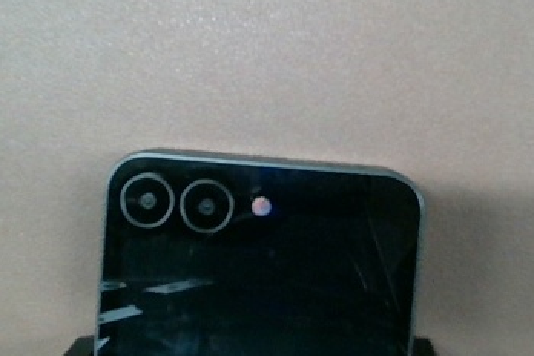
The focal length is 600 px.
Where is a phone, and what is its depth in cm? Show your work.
Location: (253, 335)
Edges: (98, 324), (410, 349)
Size in pixels = √((410 - 98)² + (349 - 324)²) = 313 px
Physical size ≈ 7.2 cm
Depth = focal length × physical size / size in pixels = 600 × 7.2 / 313 = 13.8 cm
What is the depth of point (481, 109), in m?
0.146
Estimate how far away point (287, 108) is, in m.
0.147
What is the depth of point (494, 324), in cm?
15.0
